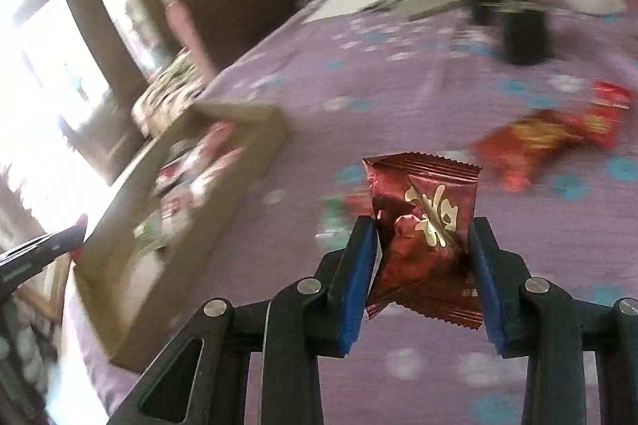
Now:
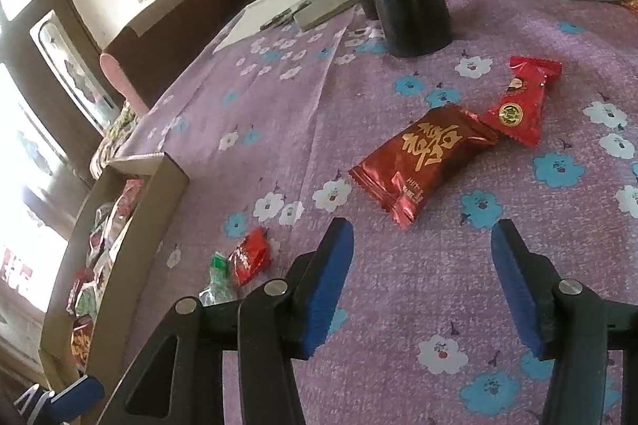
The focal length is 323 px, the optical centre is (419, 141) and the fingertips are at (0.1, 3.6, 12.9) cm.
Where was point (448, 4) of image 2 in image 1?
[545, 26]
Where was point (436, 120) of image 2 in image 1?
[542, 118]
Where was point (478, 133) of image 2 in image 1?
[573, 133]
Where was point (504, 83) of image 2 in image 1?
[591, 100]
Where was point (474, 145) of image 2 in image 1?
[571, 141]
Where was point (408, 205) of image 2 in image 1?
[519, 176]
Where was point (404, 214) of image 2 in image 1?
[515, 182]
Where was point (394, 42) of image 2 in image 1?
[505, 50]
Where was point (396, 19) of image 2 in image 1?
[511, 32]
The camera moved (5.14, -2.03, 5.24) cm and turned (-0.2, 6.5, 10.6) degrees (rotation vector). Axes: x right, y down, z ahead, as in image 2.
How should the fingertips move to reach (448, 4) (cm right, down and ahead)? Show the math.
Same point in image 1: (545, 26)
Lens distortion: too large to triangulate
Estimated depth ≈ 29.4 cm
Right of the camera ≈ 2.8 cm
Down from the camera ≈ -13.3 cm
Offset = (right, down, depth) − fingertips = (2.8, -13.3, 29.4) − (0.1, 3.6, 12.9) = (2.7, -16.9, 16.5) cm
Would the fingertips close on that exact spot? no
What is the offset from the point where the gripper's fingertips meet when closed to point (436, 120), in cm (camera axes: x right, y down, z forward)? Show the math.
Same point in image 1: (542, 118)
Lens distortion: too large to triangulate
Estimated depth ≈ 18.6 cm
Right of the camera = (x − centre x) × depth / focal length = (436 − 419) × 18.6 / 323 = 1.0 cm
Down from the camera = (y − centre y) × depth / focal length = (120 − 141) × 18.6 / 323 = -1.2 cm
Offset = (right, down, depth) − fingertips = (1.0, -1.2, 18.6) − (0.1, 3.6, 12.9) = (0.9, -4.8, 5.7) cm
Would the fingertips close on that exact spot? no
